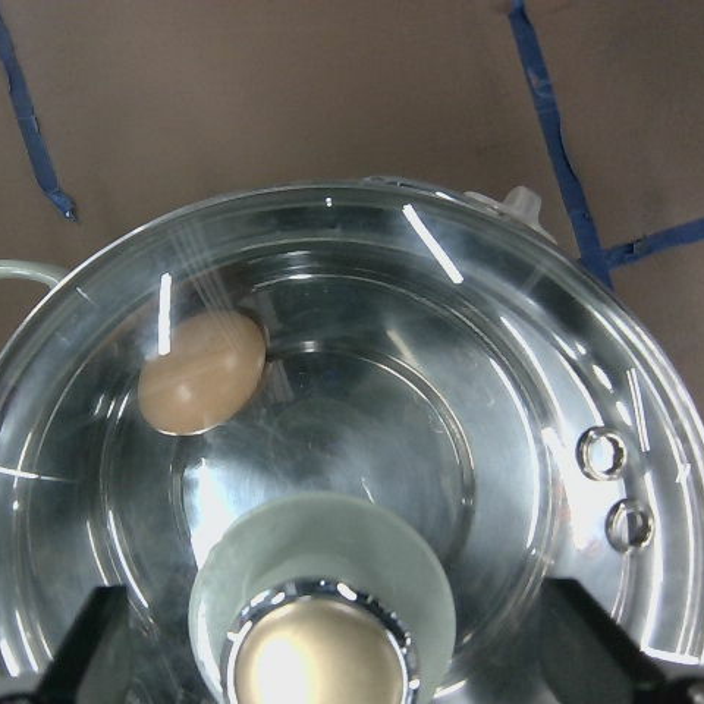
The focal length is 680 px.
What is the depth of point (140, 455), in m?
0.29
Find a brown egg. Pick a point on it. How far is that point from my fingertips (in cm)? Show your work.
Where the fingertips would meet: pixel (330, 602), depth ≈ 16.0 cm
Brown egg: pixel (192, 387), depth ≈ 27.1 cm
Ahead = object depth - fingertip depth = 27.1 - 16.0 = 11.1 cm
Right of the fingertips ≈ -4.7 cm
Down from the fingertips ≈ -4.4 cm
Total distance = √(ahead² + right² + down²) = √(11.1² + (-4.7)² + (-4.4)²) = 12.8 cm
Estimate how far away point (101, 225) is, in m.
0.34
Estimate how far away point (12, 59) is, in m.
0.34
